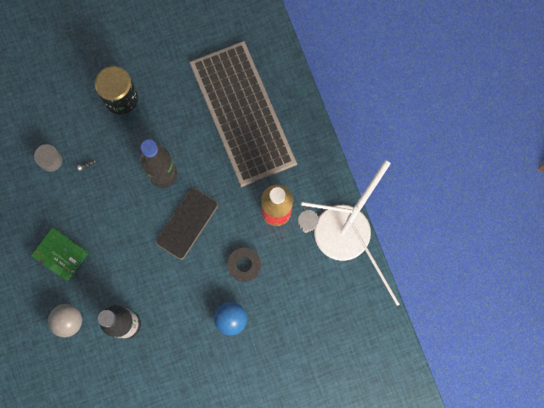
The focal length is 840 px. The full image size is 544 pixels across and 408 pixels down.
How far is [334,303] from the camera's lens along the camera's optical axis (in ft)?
5.758

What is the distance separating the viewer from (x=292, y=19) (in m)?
2.862

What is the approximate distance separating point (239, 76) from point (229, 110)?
0.268 feet

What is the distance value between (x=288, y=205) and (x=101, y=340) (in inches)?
18.99

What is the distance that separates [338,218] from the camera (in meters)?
1.775

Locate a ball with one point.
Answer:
[65,320]

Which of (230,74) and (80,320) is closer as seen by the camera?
(80,320)

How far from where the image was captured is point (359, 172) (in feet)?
9.065

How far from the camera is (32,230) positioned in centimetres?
177.8

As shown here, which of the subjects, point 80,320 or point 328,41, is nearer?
point 80,320

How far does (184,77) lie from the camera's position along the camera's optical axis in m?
1.845

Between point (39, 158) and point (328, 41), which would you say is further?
point (328, 41)

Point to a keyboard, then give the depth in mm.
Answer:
[243, 114], 1816 mm

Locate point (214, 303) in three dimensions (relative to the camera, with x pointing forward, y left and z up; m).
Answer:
(1.753, 0.120, -0.208)

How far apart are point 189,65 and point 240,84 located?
0.407 feet

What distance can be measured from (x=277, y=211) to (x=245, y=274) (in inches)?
6.90

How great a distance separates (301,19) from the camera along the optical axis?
9.390ft

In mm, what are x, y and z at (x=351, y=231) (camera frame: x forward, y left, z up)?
(1770, -167, -58)

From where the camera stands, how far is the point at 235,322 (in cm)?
168.2
